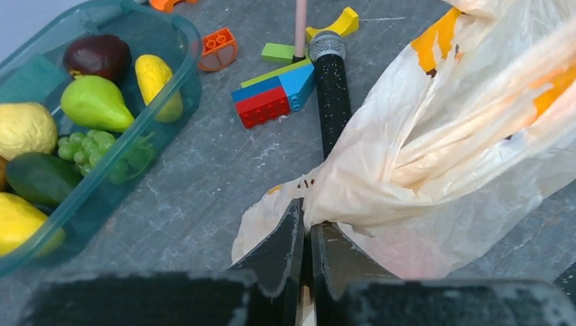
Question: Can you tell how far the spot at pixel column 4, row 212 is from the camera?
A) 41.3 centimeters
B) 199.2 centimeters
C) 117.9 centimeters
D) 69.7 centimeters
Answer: A)

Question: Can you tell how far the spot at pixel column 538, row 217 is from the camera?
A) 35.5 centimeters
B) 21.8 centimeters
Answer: A)

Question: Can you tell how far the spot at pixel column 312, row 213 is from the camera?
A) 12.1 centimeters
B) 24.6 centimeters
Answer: A)

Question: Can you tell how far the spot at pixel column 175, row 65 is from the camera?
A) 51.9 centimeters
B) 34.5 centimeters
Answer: A)

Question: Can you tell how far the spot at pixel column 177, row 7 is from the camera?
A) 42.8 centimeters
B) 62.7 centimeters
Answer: B)

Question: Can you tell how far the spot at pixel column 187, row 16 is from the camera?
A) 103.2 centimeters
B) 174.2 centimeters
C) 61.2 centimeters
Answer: C)

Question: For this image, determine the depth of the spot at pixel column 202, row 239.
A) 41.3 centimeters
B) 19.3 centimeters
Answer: A)

